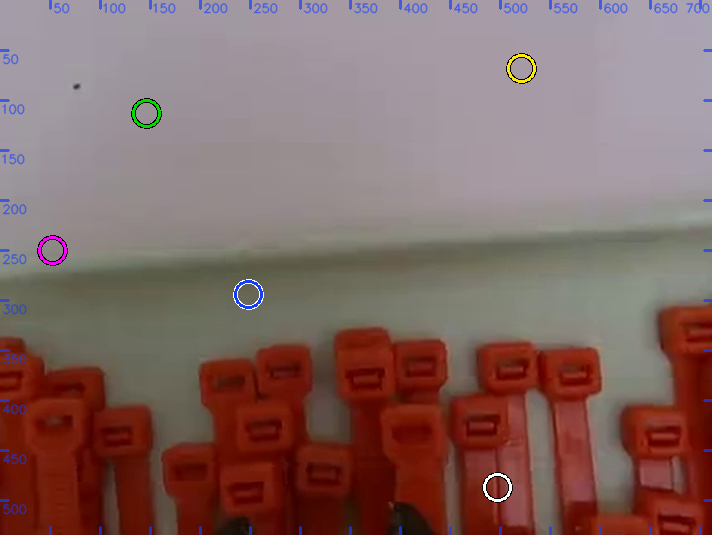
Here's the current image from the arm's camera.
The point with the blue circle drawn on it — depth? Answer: 116 millimeters
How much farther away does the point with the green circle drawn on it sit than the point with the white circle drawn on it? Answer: 21 millimeters
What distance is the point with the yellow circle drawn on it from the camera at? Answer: 127 millimeters
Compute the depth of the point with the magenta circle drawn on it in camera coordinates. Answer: 122 millimeters
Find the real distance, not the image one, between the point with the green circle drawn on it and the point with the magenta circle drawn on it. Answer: 32 millimeters
